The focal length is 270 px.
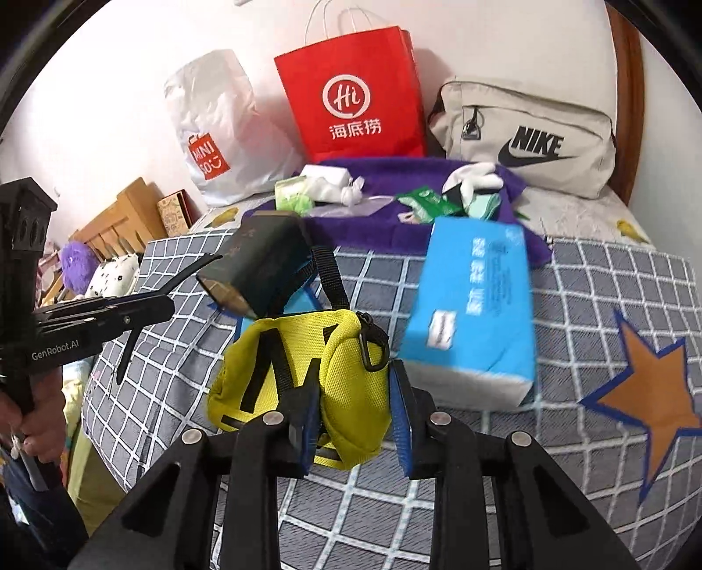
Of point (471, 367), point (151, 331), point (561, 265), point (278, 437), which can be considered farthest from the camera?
point (151, 331)

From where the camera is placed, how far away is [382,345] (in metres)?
0.122

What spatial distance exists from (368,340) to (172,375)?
0.794 feet

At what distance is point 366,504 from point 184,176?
0.967 m

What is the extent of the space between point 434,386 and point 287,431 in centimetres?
11.9

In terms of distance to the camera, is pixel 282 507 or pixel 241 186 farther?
pixel 241 186

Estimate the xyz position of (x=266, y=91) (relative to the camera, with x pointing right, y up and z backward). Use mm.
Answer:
(-209, 483, -469)

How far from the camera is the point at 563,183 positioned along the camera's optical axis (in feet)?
1.043

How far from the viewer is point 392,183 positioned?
0.414 m

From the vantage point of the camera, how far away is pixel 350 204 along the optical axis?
1.209 ft

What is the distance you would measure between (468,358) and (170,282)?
0.211m

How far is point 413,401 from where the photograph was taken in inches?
3.45

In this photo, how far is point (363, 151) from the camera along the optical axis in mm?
444

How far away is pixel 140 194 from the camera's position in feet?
2.277

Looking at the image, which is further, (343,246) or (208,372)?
(343,246)

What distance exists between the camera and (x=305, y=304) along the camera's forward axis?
27.8 cm

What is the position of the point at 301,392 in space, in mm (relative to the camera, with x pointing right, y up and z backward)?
(-20, -34, -93)
